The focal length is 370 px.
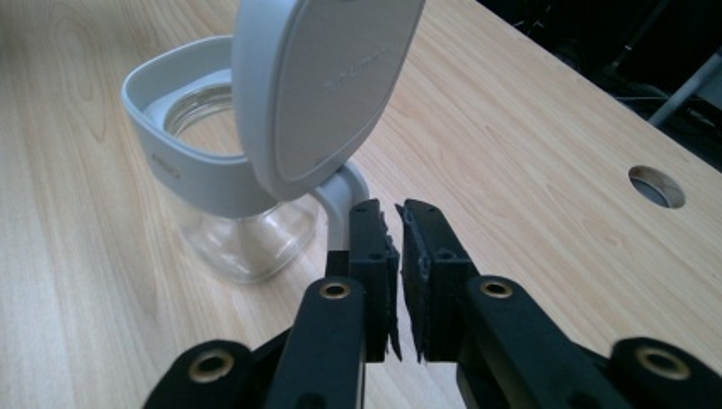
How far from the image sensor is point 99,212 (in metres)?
0.228

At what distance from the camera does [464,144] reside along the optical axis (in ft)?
1.058

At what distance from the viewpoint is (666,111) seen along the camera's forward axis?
1359mm

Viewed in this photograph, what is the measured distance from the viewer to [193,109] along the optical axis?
0.596 feet

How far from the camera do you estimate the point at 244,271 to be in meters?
0.218

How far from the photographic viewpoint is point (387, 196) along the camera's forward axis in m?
0.273

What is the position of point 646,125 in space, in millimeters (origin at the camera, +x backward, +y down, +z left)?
(-387, -83, -302)

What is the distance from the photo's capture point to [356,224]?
0.310 ft

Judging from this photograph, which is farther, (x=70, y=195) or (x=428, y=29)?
(x=428, y=29)

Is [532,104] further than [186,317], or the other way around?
[532,104]

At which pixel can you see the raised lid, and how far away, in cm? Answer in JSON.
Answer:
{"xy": [327, 80], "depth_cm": 10.6}

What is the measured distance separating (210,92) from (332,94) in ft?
0.318

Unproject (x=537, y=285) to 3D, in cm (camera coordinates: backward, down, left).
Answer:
(-24.6, 5.4, -11.8)

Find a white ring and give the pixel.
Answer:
(200,167)

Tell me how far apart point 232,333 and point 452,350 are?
6.07 inches

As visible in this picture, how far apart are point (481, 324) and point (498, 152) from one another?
11.29 inches

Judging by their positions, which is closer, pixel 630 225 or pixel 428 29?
pixel 630 225

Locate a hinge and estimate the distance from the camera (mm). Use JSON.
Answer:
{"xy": [344, 193], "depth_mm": 152}

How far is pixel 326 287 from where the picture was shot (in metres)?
0.069

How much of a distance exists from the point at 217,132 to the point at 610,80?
6.525 feet
